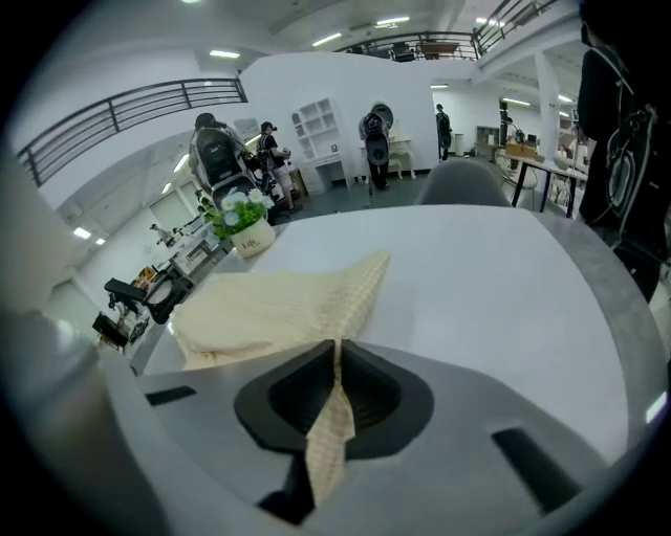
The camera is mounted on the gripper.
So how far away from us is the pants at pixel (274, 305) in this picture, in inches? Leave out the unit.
8.5
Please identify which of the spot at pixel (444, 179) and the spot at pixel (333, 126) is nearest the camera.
spot at pixel (444, 179)
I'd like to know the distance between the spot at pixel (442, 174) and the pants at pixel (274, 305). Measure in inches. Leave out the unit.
27.3
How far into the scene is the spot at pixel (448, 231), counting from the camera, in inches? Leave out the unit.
11.1
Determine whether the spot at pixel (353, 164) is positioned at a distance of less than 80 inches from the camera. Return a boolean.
False
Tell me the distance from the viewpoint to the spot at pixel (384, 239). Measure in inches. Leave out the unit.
12.7
